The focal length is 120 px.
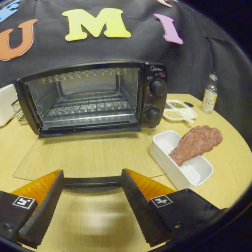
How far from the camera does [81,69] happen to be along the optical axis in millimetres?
195

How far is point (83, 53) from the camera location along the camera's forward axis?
46.2 centimetres

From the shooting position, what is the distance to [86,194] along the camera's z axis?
168mm

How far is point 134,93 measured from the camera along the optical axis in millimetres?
283

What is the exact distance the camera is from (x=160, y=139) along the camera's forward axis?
271mm

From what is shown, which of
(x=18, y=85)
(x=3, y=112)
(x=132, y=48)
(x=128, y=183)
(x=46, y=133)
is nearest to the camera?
(x=128, y=183)

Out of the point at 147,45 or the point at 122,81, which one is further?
the point at 147,45

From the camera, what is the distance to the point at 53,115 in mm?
298

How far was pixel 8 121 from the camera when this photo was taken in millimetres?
335

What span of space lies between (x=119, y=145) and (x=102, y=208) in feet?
0.56

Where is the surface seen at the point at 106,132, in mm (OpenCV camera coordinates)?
(-46, 17, 289)

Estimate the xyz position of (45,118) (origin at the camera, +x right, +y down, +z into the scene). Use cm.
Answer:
(-21.4, -2.6, 27.0)

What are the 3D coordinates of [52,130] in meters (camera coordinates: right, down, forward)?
(-0.184, 0.013, 0.261)

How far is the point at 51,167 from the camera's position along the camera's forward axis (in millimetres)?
203

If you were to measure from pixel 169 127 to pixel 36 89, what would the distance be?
392mm

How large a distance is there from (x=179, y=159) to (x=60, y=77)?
0.30 m

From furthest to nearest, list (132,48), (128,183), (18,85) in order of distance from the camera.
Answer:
1. (132,48)
2. (18,85)
3. (128,183)

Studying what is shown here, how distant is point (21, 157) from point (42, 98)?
0.20m

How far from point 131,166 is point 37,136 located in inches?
11.21

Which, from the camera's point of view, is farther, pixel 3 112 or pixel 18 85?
pixel 3 112

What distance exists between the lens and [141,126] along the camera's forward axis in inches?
12.15

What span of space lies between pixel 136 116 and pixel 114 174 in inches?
6.56
